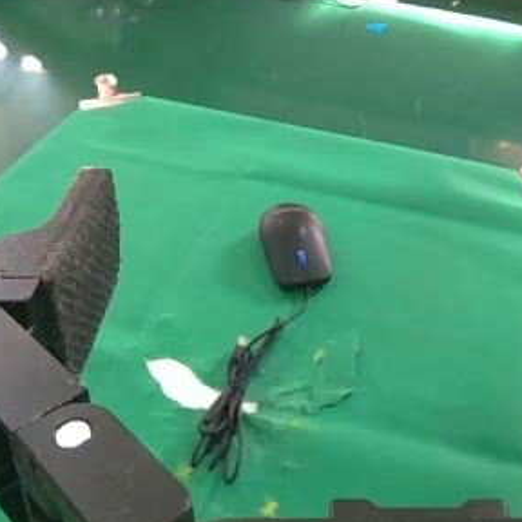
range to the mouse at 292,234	72.1 cm
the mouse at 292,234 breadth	5.7 cm
